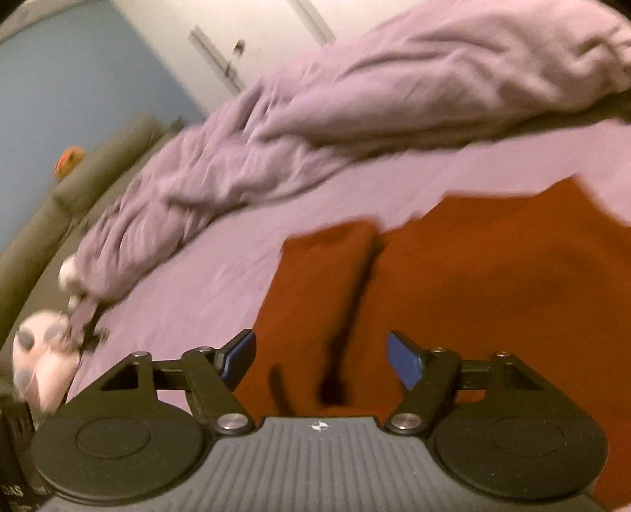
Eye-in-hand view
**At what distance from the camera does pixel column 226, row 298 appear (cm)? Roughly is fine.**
41

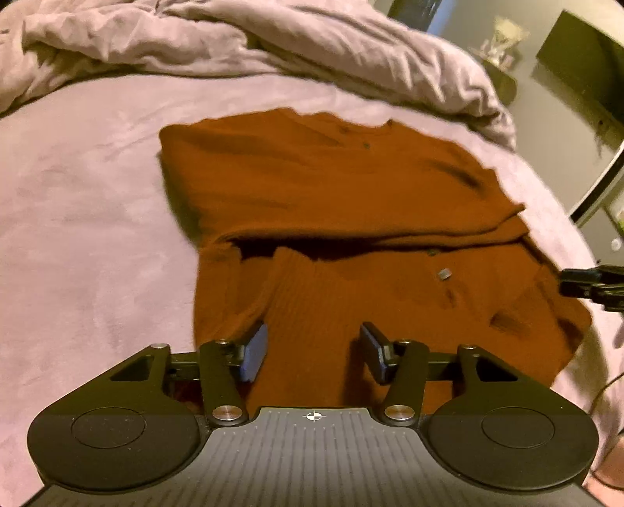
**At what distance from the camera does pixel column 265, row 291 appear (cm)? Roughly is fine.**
16

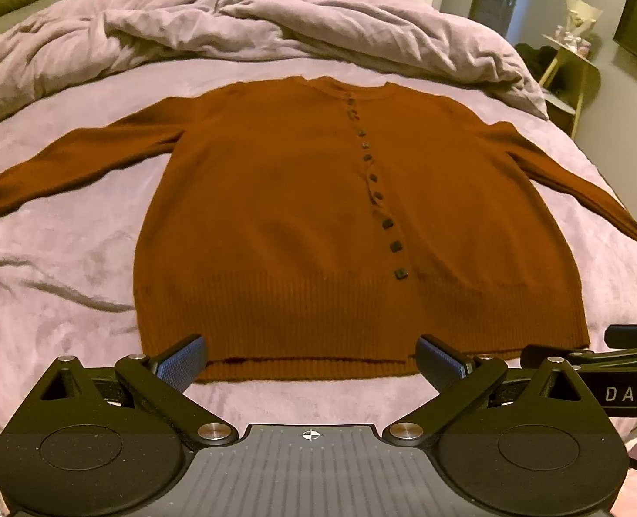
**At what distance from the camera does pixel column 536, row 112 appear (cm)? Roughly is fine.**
60

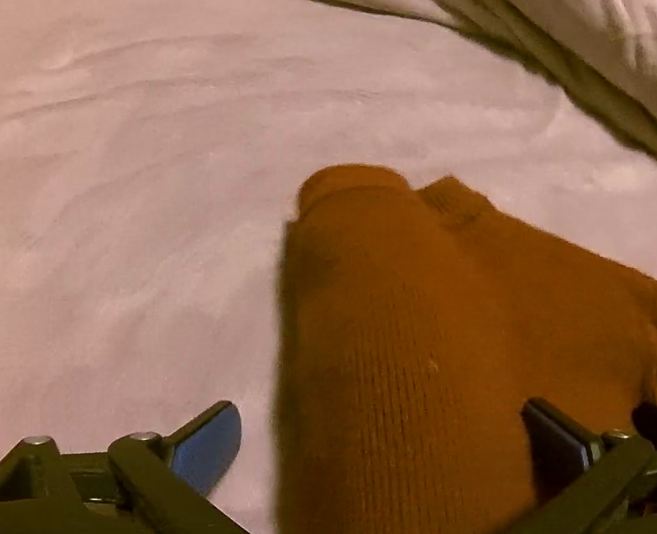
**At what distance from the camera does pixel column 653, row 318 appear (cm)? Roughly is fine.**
18

